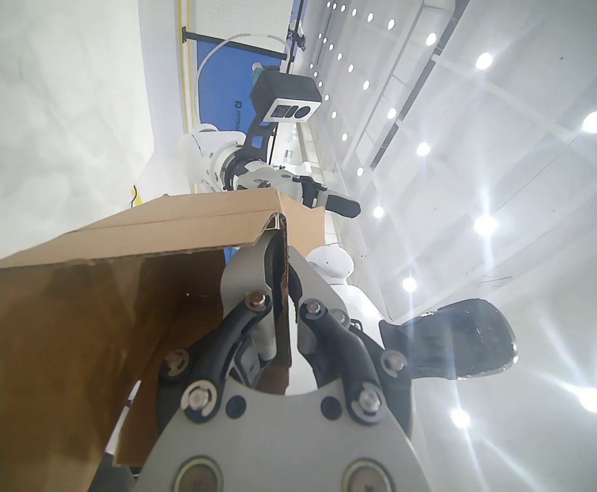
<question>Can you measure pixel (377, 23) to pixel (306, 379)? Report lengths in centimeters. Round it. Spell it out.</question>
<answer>seven hundred seventy-nine centimetres</answer>
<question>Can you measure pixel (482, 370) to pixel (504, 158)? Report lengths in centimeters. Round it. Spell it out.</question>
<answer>four hundred twenty-one centimetres</answer>
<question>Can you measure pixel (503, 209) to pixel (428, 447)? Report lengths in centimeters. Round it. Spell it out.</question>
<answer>four hundred twenty-four centimetres</answer>
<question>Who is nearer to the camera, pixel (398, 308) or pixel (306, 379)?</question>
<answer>pixel (306, 379)</answer>
